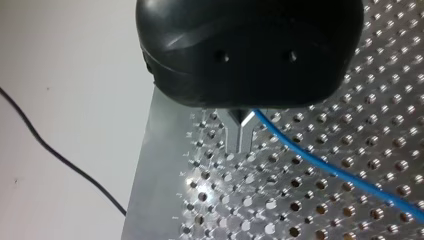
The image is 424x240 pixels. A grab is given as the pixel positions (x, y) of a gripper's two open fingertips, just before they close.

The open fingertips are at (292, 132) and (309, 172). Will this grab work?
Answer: No

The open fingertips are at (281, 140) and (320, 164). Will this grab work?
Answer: No

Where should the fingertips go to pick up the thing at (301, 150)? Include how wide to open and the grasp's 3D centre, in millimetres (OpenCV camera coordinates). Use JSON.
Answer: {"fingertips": [[316, 181], [335, 153]], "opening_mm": 29, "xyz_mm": [92, 32, 255]}

